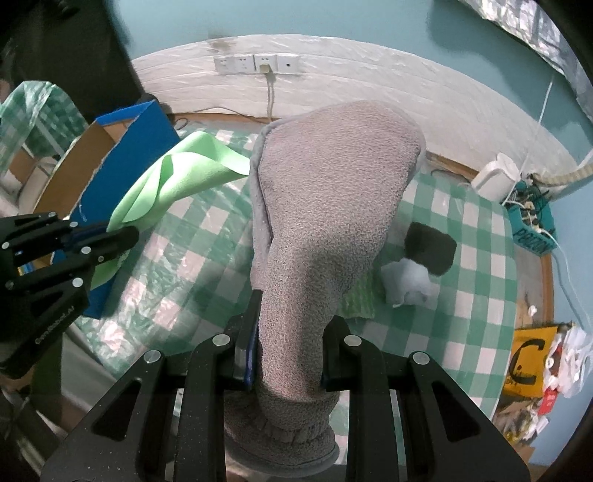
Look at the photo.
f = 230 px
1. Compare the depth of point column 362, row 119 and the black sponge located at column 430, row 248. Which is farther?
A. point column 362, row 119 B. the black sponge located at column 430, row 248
B. the black sponge located at column 430, row 248
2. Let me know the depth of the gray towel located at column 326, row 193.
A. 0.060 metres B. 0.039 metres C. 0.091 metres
C. 0.091 metres
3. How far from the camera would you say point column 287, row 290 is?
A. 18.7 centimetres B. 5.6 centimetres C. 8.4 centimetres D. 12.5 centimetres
C. 8.4 centimetres
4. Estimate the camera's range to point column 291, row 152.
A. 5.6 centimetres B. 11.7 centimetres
B. 11.7 centimetres
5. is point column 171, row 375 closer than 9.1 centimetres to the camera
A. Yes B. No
A. Yes
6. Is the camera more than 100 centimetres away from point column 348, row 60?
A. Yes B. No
B. No
